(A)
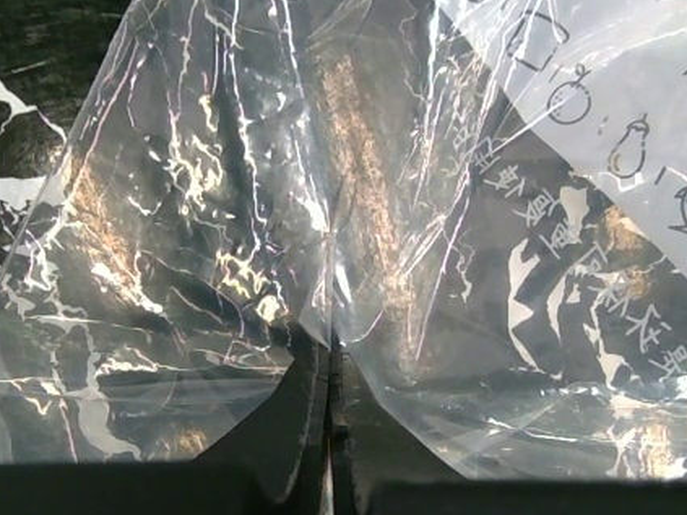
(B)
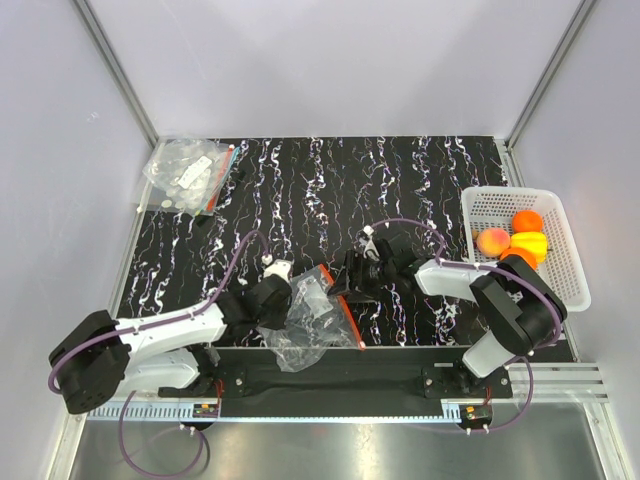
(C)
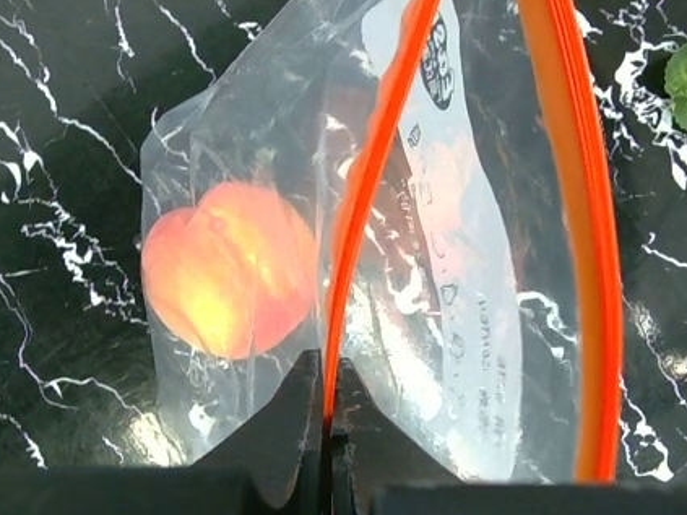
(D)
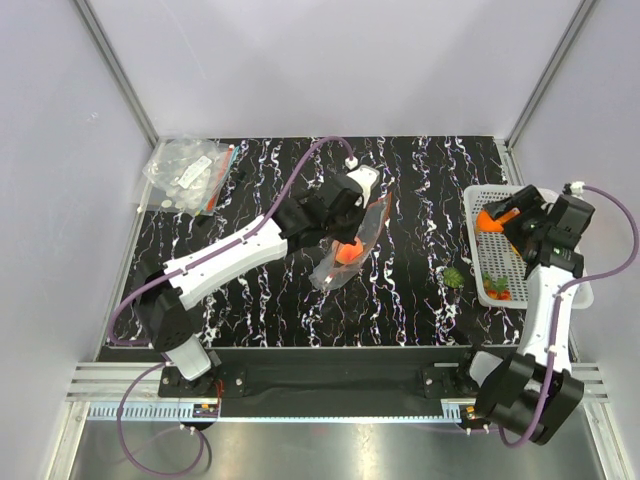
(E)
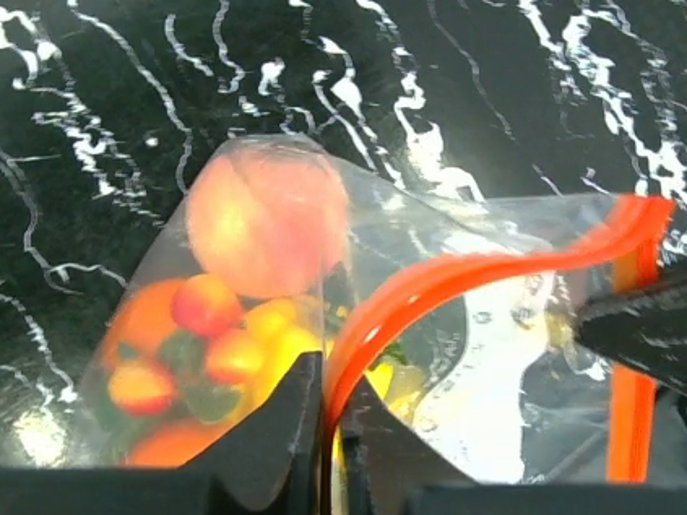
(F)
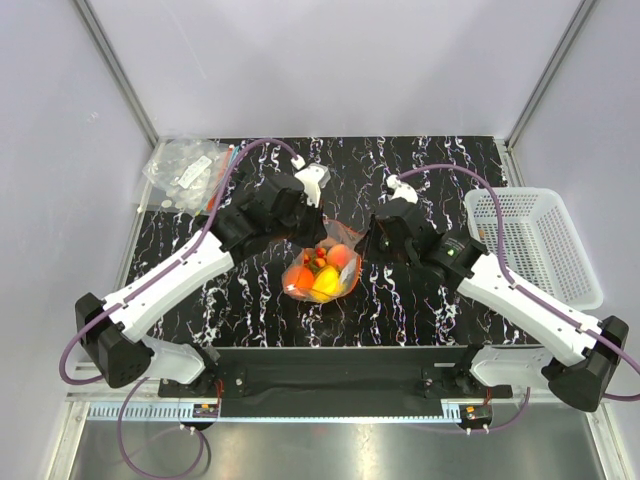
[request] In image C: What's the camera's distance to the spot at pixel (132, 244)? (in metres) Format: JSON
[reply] {"result_m": 0.342}
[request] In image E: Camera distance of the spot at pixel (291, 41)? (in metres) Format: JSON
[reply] {"result_m": 0.389}
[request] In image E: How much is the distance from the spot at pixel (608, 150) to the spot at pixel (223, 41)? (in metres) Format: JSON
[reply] {"result_m": 0.270}
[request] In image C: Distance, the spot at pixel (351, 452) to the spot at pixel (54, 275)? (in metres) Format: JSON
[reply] {"result_m": 0.296}
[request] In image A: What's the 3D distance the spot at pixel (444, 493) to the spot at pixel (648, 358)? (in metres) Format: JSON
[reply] {"result_m": 0.148}
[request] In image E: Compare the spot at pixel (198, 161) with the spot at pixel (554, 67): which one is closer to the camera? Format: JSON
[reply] {"result": "spot at pixel (198, 161)"}
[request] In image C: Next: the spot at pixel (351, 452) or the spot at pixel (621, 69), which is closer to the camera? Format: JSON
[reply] {"result": "spot at pixel (351, 452)"}
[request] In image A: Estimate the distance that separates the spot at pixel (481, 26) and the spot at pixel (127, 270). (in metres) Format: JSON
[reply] {"result_m": 0.093}
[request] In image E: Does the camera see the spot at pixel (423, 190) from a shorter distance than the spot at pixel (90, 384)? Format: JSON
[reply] {"result": false}
